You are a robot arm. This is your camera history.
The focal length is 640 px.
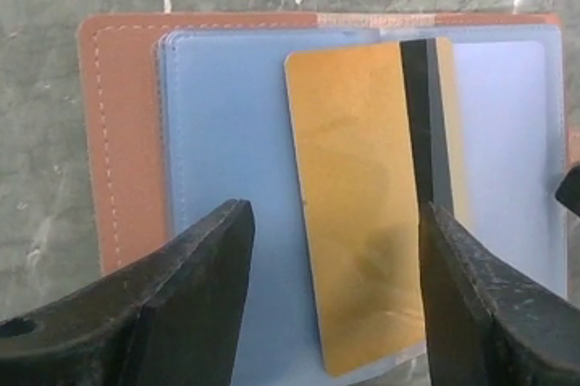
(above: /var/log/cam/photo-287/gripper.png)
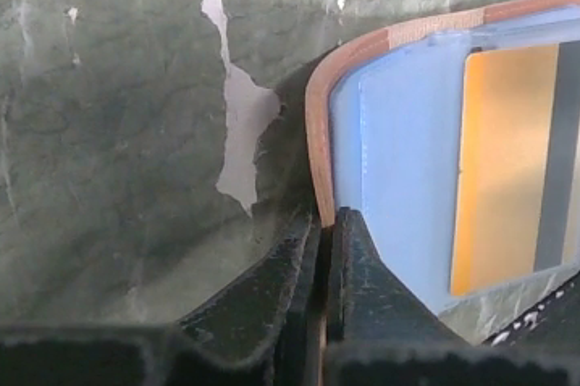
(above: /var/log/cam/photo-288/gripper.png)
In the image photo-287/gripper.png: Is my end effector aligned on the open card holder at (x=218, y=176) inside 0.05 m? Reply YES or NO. YES
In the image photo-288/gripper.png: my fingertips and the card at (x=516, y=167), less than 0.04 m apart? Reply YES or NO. NO
